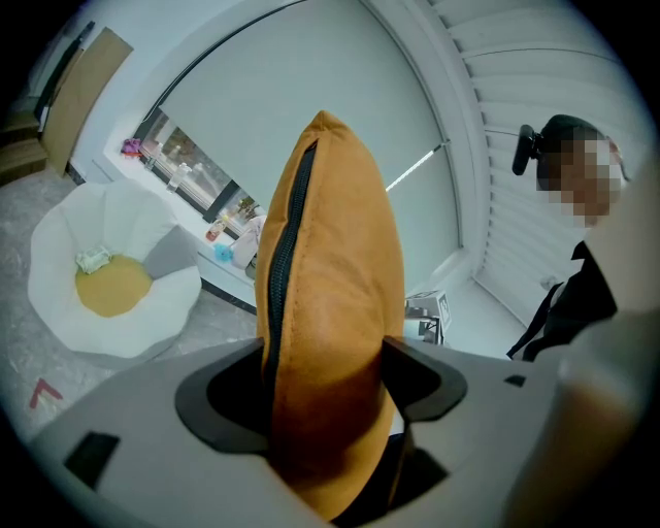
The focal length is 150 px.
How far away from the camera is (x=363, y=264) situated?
0.288 ft

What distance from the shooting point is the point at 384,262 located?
9.7 centimetres

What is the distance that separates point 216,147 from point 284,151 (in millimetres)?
467

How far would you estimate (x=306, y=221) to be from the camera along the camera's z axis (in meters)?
0.079

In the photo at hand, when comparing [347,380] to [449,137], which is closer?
[347,380]

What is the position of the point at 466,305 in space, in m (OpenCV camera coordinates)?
(2.477, 0.788, 2.270)

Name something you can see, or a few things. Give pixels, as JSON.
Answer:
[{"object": "seat", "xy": [113, 278]}]

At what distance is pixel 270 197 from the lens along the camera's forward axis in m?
1.045

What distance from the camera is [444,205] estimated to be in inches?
62.46

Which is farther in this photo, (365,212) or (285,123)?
(285,123)

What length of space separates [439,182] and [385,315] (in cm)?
196.0

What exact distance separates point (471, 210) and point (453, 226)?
1.120 ft

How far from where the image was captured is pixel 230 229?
1.163 metres

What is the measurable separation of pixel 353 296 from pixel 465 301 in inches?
133.79

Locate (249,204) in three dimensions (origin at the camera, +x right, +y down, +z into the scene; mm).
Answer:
(-723, -513, 1238)

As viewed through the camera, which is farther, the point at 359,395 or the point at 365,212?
the point at 365,212

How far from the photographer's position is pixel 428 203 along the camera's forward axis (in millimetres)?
1501

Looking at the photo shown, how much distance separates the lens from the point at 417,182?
1322 mm
